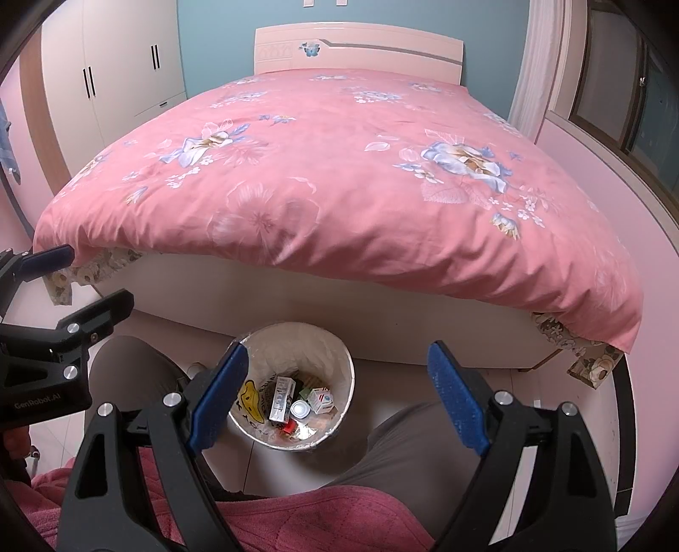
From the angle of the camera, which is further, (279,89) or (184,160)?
(279,89)

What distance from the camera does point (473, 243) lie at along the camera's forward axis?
29.4cm

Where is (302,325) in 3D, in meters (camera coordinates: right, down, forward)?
(-0.066, 0.092, 0.499)

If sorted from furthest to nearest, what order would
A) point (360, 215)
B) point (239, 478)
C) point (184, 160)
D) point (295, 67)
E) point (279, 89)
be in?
point (295, 67) > point (279, 89) > point (239, 478) > point (184, 160) > point (360, 215)

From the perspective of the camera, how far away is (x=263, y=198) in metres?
0.316

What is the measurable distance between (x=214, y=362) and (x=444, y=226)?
2.378ft

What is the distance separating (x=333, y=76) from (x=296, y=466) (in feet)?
6.549

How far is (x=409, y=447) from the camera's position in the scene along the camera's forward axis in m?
0.230

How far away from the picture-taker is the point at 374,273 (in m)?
0.324

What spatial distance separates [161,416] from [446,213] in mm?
338

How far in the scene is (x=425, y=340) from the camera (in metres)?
0.598

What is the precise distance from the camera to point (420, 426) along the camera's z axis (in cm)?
26.0

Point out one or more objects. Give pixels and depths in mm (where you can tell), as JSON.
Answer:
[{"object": "slim white carton", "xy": [282, 399], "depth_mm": 592}, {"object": "pink floral duvet", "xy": [323, 178], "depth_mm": 330}, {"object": "round white trash bin", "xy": [340, 370]}]

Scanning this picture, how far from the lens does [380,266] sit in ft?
1.040

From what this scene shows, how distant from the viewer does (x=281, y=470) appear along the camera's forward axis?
0.535m

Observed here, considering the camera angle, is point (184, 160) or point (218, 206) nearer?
point (218, 206)

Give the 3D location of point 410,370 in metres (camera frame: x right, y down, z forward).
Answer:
(0.219, 0.273, 0.718)

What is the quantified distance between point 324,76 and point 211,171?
4.967 ft
